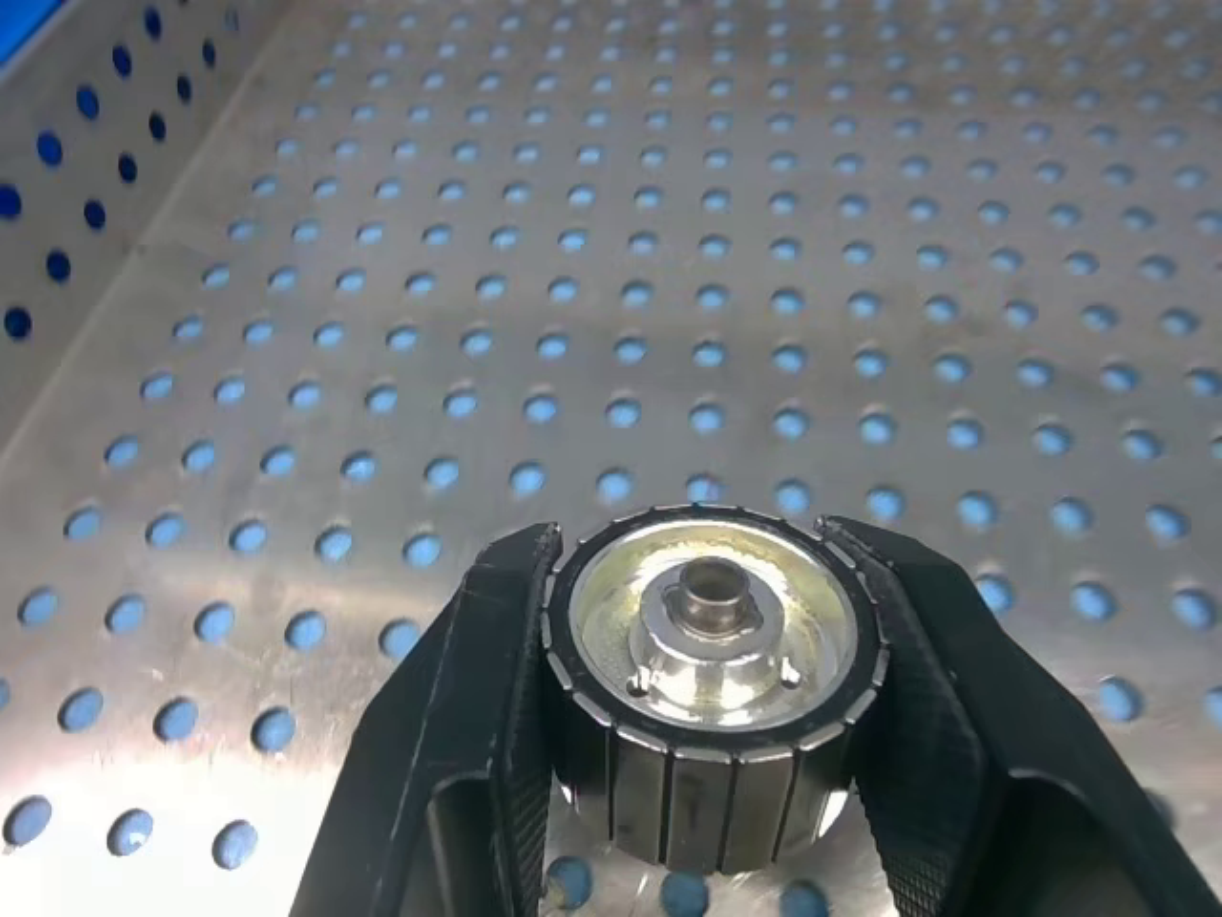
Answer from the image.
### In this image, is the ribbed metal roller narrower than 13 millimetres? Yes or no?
no

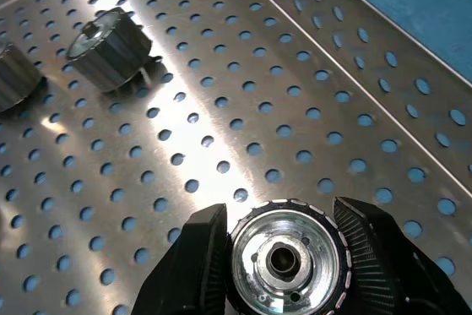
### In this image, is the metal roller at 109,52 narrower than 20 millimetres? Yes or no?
no

